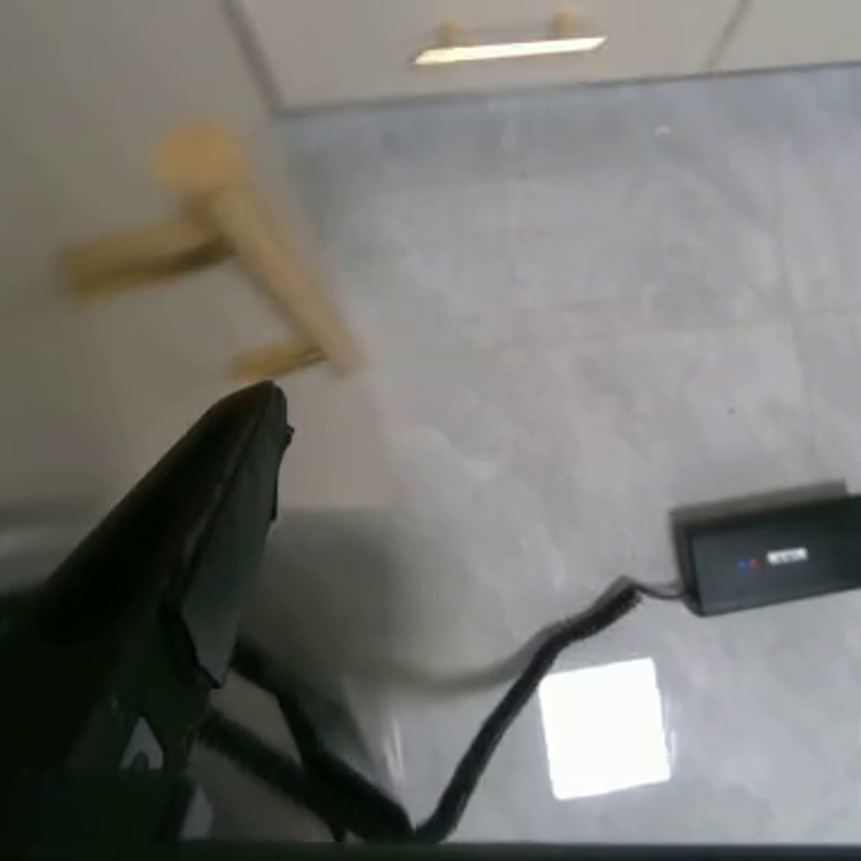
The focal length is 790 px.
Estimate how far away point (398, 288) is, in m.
0.810
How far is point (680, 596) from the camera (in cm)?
84.6
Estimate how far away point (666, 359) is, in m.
0.848
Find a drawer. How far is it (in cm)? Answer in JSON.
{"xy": [343, 46], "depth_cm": 63.4}
